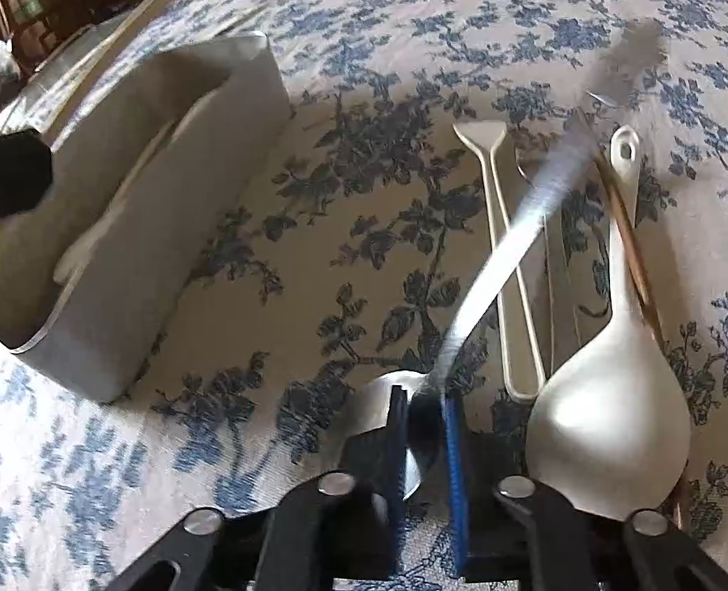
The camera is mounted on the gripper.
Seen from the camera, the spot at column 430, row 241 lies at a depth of eighteen centimetres.
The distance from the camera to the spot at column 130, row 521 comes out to fourteen centimetres.
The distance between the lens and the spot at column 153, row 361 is seventeen centimetres.
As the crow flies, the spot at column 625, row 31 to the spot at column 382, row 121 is twenty-two centimetres.
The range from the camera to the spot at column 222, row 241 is twenty centimetres.
